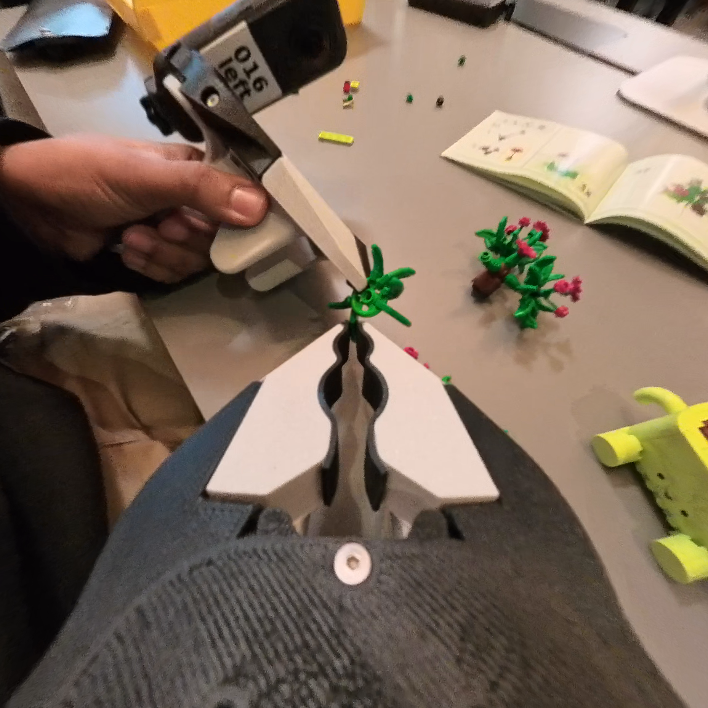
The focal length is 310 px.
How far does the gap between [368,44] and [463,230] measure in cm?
34.3

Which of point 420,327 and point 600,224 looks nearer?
point 420,327

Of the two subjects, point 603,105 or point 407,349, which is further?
point 603,105

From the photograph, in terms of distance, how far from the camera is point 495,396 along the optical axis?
17.8cm

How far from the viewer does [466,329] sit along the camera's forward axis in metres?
0.198

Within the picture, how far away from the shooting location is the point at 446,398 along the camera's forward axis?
0.291 ft

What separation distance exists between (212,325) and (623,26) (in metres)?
0.695

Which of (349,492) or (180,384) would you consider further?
(180,384)

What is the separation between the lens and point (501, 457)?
72 millimetres

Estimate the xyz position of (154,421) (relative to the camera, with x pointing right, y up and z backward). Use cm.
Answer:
(-15.8, -5.3, -24.4)

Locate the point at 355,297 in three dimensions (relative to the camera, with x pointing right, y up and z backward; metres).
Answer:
(0.001, 0.026, -0.142)

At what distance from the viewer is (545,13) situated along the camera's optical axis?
44.8cm

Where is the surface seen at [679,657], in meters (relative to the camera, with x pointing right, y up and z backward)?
(0.134, -0.125, -0.127)

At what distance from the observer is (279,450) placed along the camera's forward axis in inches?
2.88

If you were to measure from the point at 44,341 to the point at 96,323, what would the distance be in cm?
3.4

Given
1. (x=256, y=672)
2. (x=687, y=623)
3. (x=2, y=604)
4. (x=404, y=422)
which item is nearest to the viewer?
(x=256, y=672)

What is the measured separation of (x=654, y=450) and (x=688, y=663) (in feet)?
0.273

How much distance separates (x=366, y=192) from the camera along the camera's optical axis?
0.845 ft

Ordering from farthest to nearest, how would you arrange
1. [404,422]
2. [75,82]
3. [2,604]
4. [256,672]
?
[75,82], [2,604], [404,422], [256,672]

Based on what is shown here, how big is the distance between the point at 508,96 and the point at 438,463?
434 mm

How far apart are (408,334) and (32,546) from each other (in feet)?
0.672

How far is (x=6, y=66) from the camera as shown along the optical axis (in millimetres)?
468

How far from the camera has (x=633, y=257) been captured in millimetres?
230
